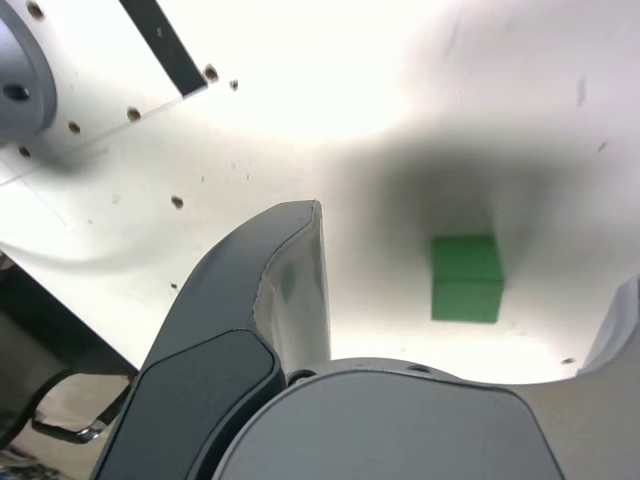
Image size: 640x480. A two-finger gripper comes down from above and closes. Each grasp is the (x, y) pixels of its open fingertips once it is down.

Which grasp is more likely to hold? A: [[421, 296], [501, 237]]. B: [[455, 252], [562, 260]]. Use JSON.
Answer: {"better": "A", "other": "finger_hits_object"}

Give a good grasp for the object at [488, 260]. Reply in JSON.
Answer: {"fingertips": [[413, 268], [513, 272]]}

